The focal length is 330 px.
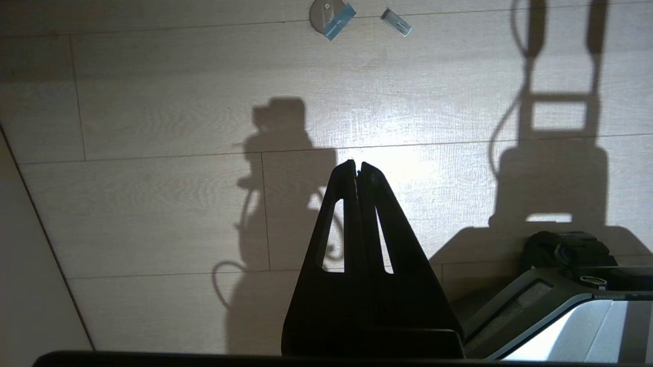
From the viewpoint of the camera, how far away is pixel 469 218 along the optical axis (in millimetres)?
545

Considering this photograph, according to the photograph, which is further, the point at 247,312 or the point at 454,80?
the point at 247,312

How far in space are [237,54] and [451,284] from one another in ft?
1.679

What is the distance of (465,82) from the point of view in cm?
51.9

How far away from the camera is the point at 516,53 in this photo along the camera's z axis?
512 mm

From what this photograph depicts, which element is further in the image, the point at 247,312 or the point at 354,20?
the point at 247,312

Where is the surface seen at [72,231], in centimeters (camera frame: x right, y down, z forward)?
(-43.8, 7.7, 56.5)

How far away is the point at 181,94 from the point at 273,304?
377mm

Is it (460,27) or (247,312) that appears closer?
(460,27)

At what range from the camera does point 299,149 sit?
53.4 cm

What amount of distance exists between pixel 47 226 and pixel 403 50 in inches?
26.24

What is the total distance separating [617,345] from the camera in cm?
30.5

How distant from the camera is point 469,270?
1.823ft

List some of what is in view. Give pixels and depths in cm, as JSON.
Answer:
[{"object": "pale plank floor", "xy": [153, 203], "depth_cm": 54.9}]

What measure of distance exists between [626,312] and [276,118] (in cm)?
47.5

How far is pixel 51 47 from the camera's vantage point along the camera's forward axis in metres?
0.520

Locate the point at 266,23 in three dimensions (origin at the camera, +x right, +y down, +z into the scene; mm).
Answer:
(-94, -252, 511)

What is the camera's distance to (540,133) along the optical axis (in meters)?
0.526
